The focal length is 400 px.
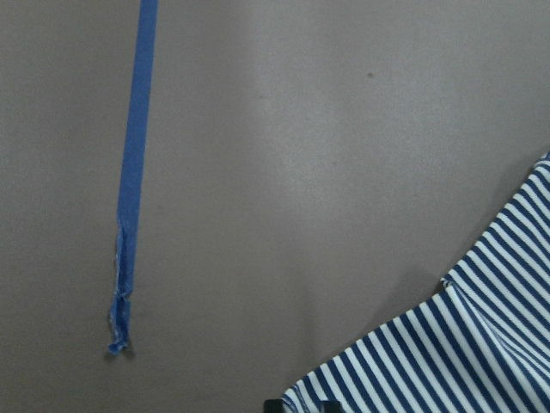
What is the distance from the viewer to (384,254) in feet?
0.604

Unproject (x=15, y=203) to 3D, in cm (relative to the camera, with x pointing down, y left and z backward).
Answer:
(-0.2, 11.8, -18.1)

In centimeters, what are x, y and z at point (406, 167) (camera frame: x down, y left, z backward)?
(-2.1, -6.6, -20.0)

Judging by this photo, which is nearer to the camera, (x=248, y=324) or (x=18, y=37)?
(x=248, y=324)

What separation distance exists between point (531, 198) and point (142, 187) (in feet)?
0.608

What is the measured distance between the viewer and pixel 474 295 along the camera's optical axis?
180 mm

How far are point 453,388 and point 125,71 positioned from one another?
0.701ft

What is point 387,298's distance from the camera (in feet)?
0.583

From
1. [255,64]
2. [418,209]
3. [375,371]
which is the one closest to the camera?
[375,371]

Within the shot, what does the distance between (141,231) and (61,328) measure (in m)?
0.050

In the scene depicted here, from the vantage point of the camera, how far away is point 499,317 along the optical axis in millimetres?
176

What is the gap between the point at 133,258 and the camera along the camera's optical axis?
17.6cm

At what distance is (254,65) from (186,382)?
157 mm

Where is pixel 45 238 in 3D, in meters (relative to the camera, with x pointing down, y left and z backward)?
(0.013, 0.101, -0.176)

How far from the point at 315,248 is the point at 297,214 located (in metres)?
0.018

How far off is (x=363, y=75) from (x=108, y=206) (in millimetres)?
146

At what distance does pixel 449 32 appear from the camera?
23.0 centimetres

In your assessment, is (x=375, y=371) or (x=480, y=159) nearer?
(x=375, y=371)

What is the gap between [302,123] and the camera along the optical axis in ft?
0.668

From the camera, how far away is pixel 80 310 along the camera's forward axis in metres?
0.168

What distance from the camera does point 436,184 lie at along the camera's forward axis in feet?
0.648

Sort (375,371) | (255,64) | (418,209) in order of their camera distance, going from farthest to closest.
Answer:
(255,64) > (418,209) > (375,371)

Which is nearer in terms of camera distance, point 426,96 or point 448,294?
point 448,294
